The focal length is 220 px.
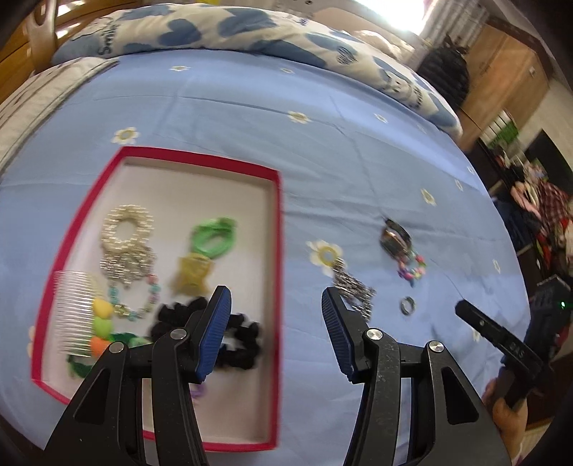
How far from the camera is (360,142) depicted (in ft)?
1.370

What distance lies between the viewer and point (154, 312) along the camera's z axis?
162 mm

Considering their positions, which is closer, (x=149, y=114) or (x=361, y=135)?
(x=149, y=114)

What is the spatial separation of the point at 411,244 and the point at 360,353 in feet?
0.972

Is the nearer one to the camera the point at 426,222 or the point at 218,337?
the point at 218,337

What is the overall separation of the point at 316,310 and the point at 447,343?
222 mm

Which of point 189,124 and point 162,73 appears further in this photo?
point 162,73

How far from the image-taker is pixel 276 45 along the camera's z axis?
21.53 inches

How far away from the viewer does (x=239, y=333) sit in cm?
16.2

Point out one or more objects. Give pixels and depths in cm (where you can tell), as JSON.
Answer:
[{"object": "green hair tie", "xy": [214, 236]}, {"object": "blue flowered bedsheet", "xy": [250, 107], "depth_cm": 37.1}, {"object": "pearly bracelet", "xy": [127, 225]}, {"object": "black scrunchie", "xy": [239, 337], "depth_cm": 16.2}, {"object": "silver chain", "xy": [353, 286]}, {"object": "red-rimmed tray", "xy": [277, 251], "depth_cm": 21.0}]

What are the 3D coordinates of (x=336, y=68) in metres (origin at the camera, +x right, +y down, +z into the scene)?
(0.220, -0.613, 0.617)

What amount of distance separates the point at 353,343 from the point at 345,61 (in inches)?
35.39

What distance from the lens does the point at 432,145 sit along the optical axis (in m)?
0.631

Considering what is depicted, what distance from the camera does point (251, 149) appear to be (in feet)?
1.012

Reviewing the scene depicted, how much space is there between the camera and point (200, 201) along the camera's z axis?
0.237 meters

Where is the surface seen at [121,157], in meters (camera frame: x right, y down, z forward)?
(-0.201, -0.101, 0.221)

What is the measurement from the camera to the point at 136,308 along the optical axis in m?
0.158

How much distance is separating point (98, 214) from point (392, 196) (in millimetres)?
441
